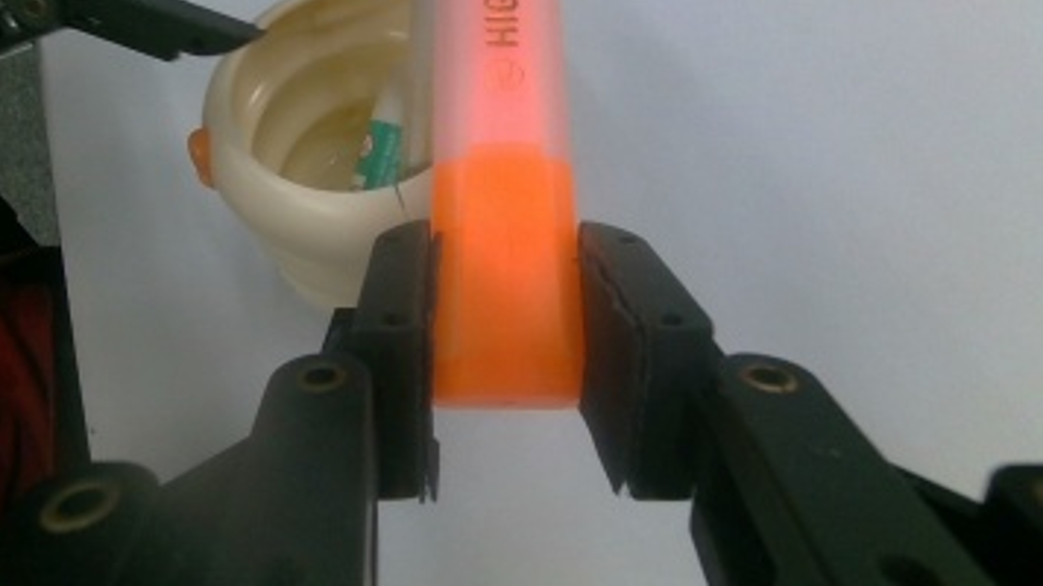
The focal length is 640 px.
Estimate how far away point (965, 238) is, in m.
0.265
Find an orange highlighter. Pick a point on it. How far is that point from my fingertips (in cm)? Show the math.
Where the fingertips would meet: pixel (497, 270), depth ≈ 11.2 cm
Orange highlighter: pixel (505, 329), depth ≈ 8.4 cm
Ahead = object depth - fingertip depth = 8.4 - 11.2 = -2.8 cm
Right of the fingertips ≈ -0.1 cm
Down from the fingertips ≈ 0.6 cm
Total distance = √(ahead² + right² + down²) = √((-2.8)² + (-0.1)² + 0.6²) = 2.9 cm
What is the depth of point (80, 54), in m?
0.330
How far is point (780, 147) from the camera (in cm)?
28.8
